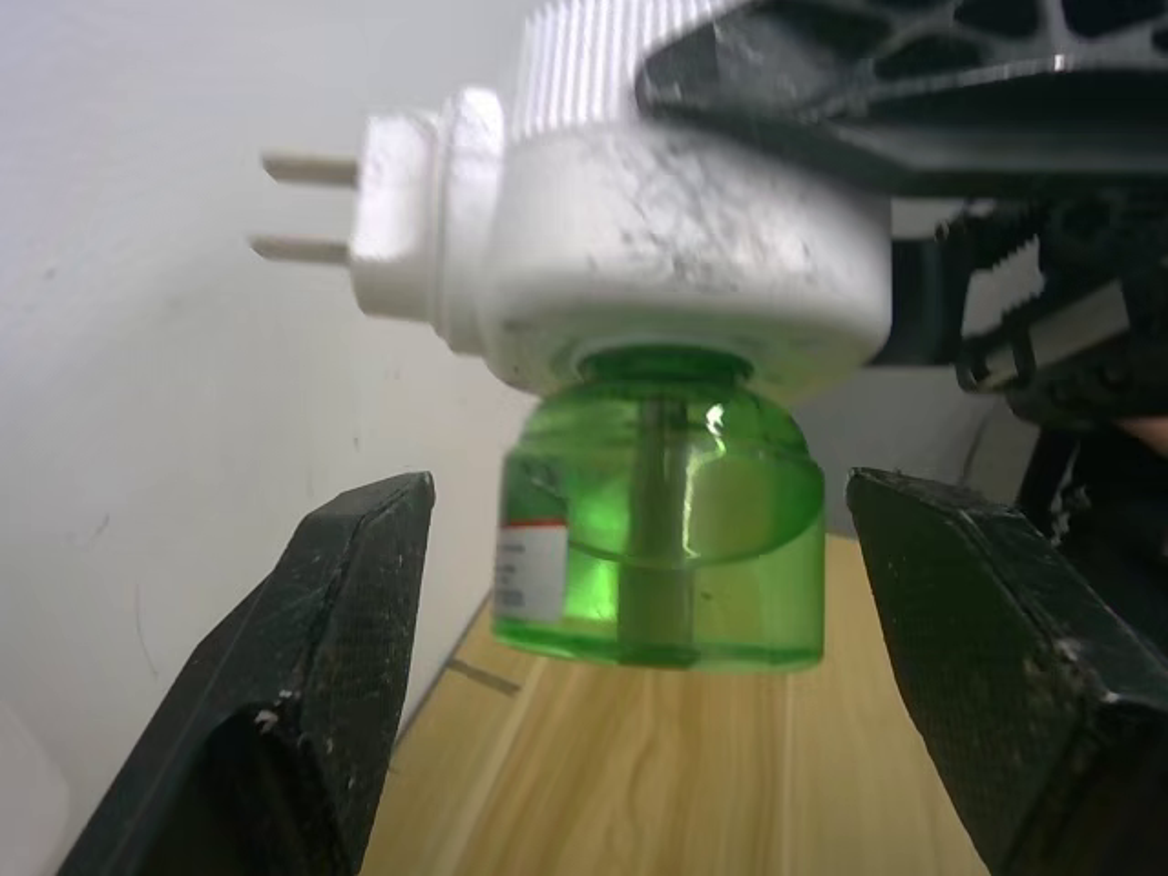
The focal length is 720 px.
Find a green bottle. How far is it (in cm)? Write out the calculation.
Location: (667, 584)
Edges: (500, 505), (821, 511)
Span in pixels = sqrt((821 - 500)^2 + (511 - 505)^2) = 321 px
Physical span: about 4.2 cm
Depth = focal length * physical span / span in pixels = 720 * 4.2 / 321 = 9.4 cm
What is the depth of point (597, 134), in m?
0.07
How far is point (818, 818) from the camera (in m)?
0.36
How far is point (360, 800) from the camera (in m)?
0.07
